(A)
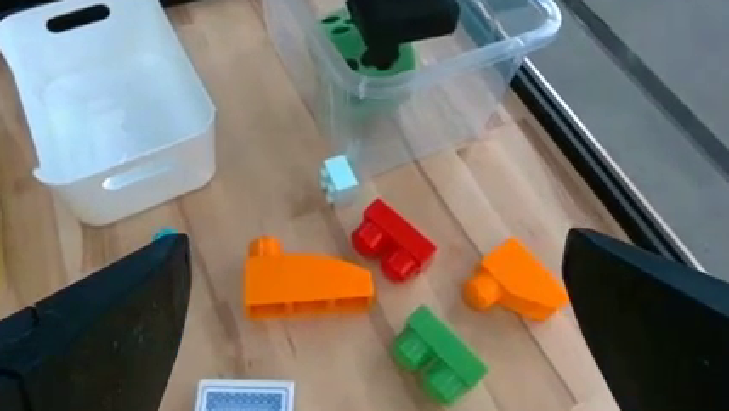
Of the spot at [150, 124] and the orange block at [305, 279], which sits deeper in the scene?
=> spot at [150, 124]
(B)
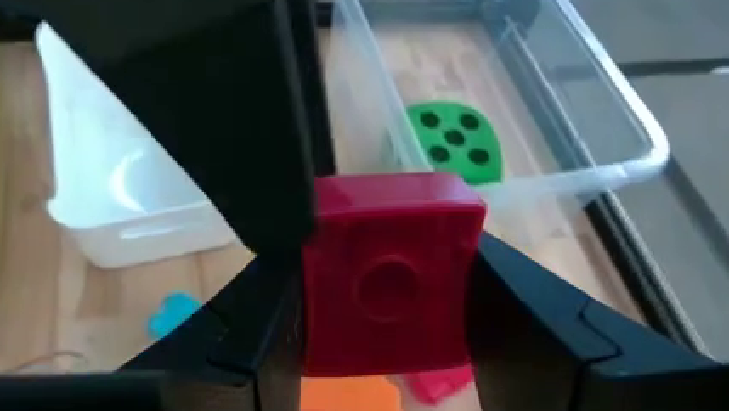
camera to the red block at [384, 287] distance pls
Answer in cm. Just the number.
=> 9.5
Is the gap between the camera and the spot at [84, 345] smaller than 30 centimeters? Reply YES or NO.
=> NO
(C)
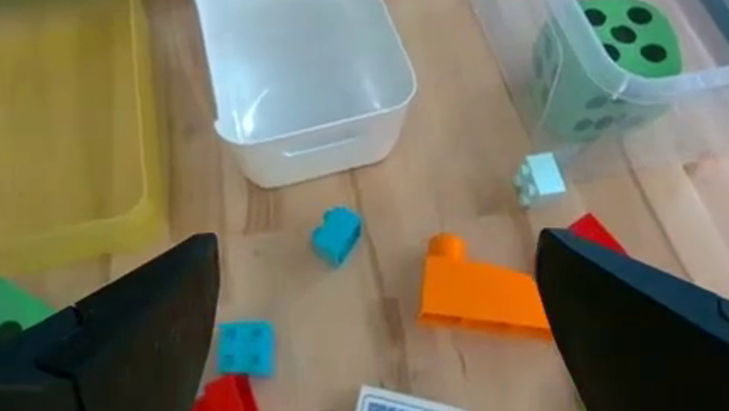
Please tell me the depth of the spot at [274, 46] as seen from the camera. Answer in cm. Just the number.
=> 47.6
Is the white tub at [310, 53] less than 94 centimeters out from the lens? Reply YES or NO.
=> YES
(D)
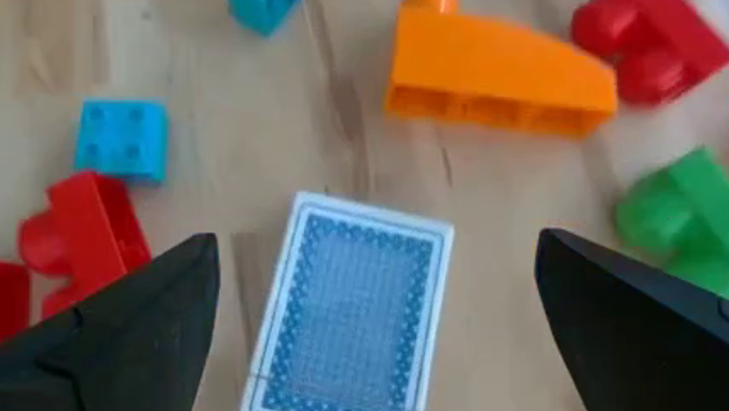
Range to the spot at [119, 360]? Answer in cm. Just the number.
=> 6.6
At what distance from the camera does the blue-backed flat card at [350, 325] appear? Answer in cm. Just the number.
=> 21.3
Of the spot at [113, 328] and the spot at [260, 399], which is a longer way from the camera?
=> spot at [260, 399]
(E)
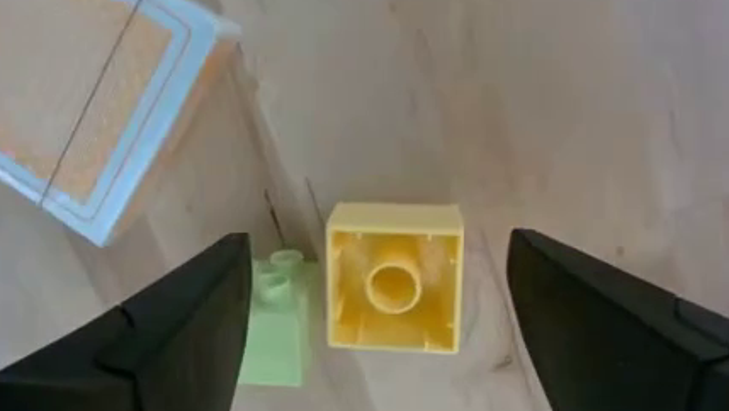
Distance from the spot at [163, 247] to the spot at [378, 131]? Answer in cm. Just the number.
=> 7.1
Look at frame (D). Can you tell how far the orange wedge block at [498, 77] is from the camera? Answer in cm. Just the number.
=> 22.8
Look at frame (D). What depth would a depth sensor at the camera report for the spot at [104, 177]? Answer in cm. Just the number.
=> 21.2
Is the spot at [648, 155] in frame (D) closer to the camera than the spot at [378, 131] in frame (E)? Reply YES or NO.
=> NO
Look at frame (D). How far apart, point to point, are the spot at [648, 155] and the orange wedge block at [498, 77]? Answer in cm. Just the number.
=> 8.8
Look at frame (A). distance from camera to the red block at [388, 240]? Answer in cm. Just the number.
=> 44.4
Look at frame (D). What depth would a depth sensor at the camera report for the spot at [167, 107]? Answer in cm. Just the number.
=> 24.5
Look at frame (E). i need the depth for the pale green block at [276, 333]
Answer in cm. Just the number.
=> 13.2
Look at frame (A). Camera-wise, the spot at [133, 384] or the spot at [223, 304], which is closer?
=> spot at [133, 384]
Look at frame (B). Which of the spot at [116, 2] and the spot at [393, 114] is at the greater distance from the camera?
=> spot at [393, 114]
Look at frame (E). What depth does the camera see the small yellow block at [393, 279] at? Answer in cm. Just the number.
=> 13.4
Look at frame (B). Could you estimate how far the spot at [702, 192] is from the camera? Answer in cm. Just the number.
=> 181.2
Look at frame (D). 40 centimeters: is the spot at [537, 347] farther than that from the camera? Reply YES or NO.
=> NO
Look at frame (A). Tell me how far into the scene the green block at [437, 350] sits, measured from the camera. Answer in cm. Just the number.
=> 39.9
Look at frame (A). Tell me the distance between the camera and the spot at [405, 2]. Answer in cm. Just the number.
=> 33.5
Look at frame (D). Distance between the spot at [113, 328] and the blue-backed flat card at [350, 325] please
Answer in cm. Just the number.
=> 15.1
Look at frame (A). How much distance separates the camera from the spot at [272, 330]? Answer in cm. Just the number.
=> 42.3
